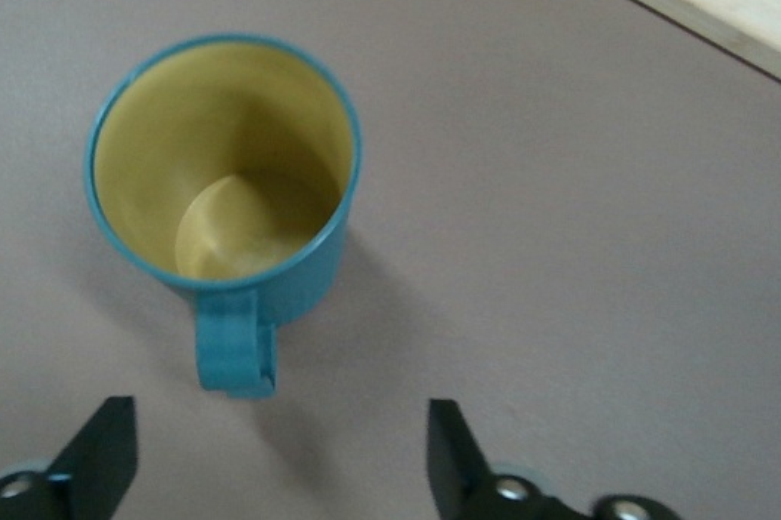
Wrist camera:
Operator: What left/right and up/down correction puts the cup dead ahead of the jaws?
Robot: 28 mm left, then 85 mm up
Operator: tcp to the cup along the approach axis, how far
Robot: 84 mm
